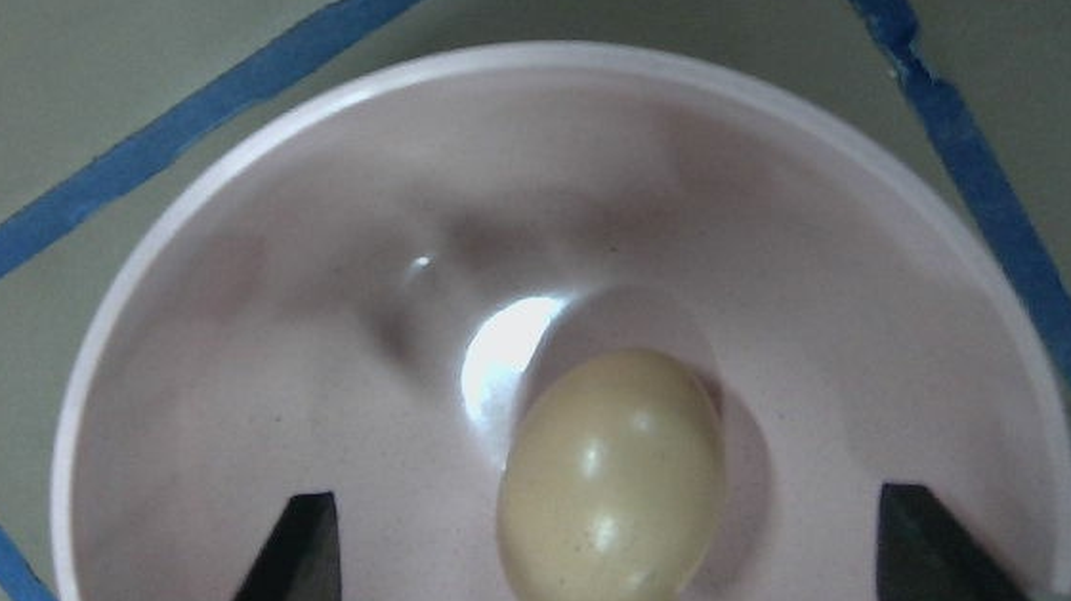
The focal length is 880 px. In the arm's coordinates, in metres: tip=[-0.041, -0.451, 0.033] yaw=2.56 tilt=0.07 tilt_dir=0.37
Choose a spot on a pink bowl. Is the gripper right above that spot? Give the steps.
Pink bowl: at (298, 306)
Spot straight below the gripper: (600, 512)
Error right in the image ≈ -0.059 m
Error up in the image ≈ 0.034 m
Image right, in the arm's axes = (cos(yaw), sin(yaw)) = (cos(2.56), sin(2.56)) = (-0.836, 0.549)
Image up, in the arm's axes = (-sin(yaw), cos(yaw)) = (-0.549, -0.836)
Move = error right × image right + error up × image up = -0.059 × (-0.836, 0.549) + 0.034 × (-0.549, -0.836) = (0.031, -0.061) m
Goal = tip + move = (-0.041, -0.451) + (0.031, -0.061) = (-0.010, -0.512) m
Distance to move = √(0.031² + (-0.061)²) = 0.068 m
Lined up (within 0.02 m)? 0.068 ≥ 0.02, so no
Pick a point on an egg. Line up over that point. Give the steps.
Egg: at (609, 487)
Spot straight below the gripper: (600, 512)
Error right in the image ≈ 0.002 m
Error up in the image ≈ 0.006 m
Image right, in the arm's axes = (cos(yaw), sin(yaw)) = (cos(2.56), sin(2.56)) = (-0.836, 0.549)
Image up, in the arm's axes = (-sin(yaw), cos(yaw)) = (-0.549, -0.836)
Move = error right × image right + error up × image up = 0.002 × (-0.836, 0.549) + 0.006 × (-0.549, -0.836) = (-0.005, -0.004) m
Goal = tip + move = (-0.041, -0.451) + (-0.005, -0.004) = (-0.046, -0.455) m
Distance to move = √((-0.005)² + (-0.004)²) = 0.006 m
Already lined up (within 0.02 m)? 0.006 < 0.02, so yes
